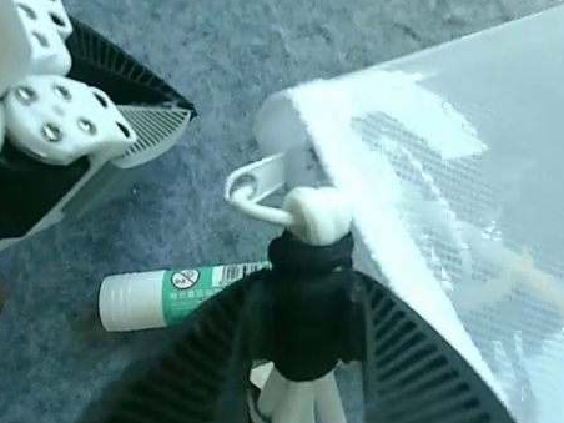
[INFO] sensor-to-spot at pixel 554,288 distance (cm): 21
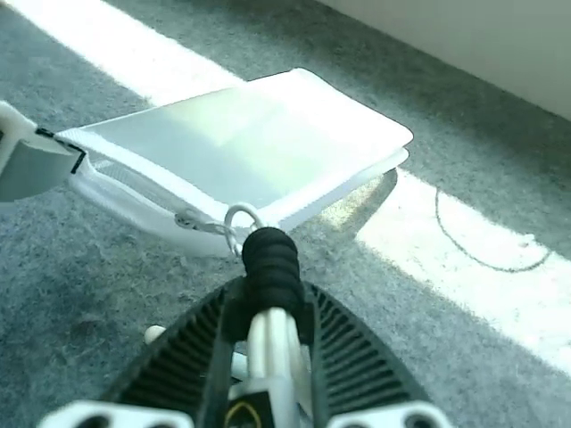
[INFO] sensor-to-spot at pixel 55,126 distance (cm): 30
